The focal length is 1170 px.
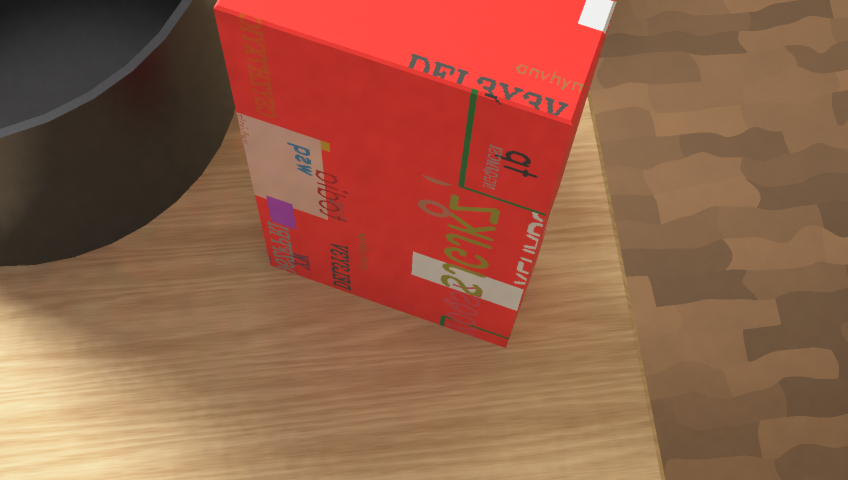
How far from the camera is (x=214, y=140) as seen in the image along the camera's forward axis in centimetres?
44.6

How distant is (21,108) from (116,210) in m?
0.07

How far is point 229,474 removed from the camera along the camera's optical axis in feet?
1.32

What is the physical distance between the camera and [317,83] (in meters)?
0.30

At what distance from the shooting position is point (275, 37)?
28.9 cm

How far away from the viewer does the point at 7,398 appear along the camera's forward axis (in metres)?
0.41

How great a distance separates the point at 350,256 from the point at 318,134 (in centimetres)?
8.0

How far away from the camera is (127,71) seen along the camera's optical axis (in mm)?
358

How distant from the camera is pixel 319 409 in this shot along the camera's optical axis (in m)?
0.41

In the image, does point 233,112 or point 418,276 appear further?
point 233,112

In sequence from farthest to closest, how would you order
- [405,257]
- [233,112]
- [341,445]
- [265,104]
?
[233,112] → [341,445] → [405,257] → [265,104]

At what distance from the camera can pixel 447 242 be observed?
0.36 m

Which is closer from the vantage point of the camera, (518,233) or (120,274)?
(518,233)

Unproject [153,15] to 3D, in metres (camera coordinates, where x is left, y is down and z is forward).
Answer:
(0.110, -0.091, 0.475)

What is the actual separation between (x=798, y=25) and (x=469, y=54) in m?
1.37

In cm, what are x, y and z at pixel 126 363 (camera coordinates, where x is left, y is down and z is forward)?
(10.6, 4.4, 41.9)

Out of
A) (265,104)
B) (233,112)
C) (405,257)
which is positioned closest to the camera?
(265,104)

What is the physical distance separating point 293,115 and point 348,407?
0.433ft

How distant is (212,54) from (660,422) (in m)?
1.00

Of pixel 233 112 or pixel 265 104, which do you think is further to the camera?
pixel 233 112

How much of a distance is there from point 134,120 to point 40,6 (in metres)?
0.13

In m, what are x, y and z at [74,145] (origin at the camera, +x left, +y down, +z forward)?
(0.110, -0.030, 0.369)

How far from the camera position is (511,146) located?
0.30 m
